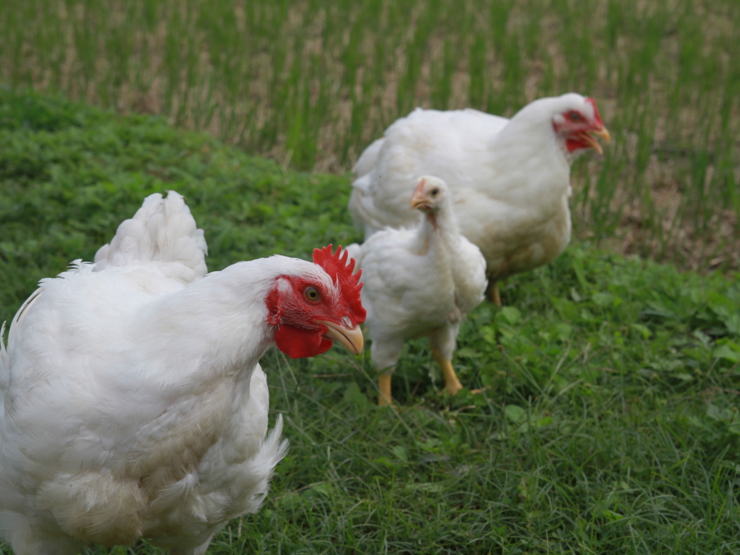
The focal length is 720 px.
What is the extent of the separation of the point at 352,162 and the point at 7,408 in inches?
185

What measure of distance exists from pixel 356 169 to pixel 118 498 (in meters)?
3.65

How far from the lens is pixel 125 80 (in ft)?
26.2

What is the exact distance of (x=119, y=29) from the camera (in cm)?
843

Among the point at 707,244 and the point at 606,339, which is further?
the point at 707,244

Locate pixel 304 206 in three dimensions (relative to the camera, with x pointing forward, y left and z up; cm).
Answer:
(563, 52, 56)

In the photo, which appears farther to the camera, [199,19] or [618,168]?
[199,19]

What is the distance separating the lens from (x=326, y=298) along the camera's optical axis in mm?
2022

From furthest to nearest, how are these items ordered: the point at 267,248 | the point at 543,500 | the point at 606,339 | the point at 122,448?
the point at 267,248 > the point at 606,339 > the point at 543,500 > the point at 122,448

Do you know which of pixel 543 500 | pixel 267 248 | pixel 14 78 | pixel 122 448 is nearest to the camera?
pixel 122 448

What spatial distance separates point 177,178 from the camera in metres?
5.92

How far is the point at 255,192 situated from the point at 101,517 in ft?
13.4

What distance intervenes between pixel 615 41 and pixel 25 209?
6.31m

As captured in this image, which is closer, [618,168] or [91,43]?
[618,168]

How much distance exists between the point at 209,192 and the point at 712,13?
23.4 ft

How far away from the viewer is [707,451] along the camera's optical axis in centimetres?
326

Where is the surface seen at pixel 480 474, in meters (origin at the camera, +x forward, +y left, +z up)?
(3.21, -0.50, -0.89)

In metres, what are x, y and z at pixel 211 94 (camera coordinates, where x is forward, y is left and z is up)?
(7.06, 1.56, 1.80)

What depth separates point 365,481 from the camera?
327 centimetres

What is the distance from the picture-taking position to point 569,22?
829 cm

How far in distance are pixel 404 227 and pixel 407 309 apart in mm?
874

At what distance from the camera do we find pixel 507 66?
289 inches

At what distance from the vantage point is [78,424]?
1.94 metres
